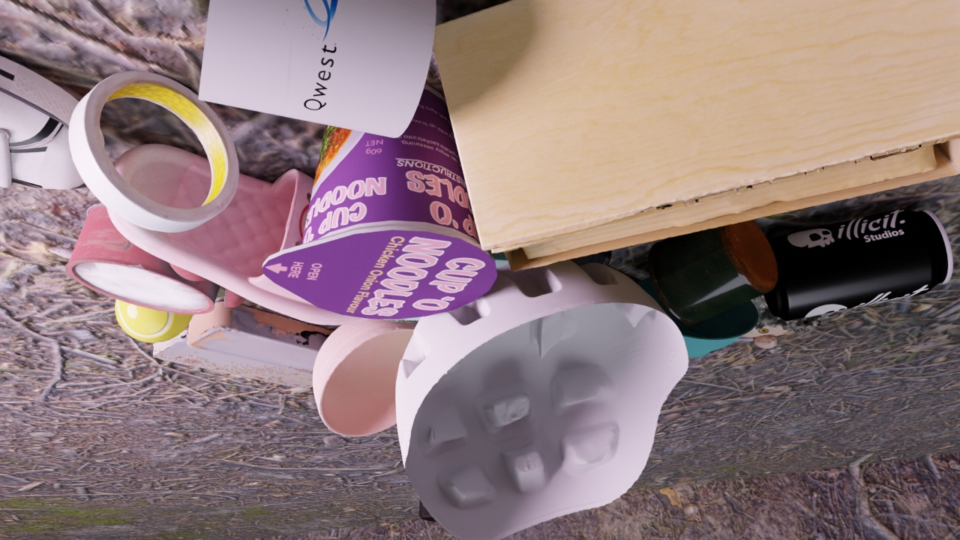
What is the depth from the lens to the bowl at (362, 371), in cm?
76.4
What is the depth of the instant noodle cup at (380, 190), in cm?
43.2
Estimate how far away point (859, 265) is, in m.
0.598
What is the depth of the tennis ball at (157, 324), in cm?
62.7
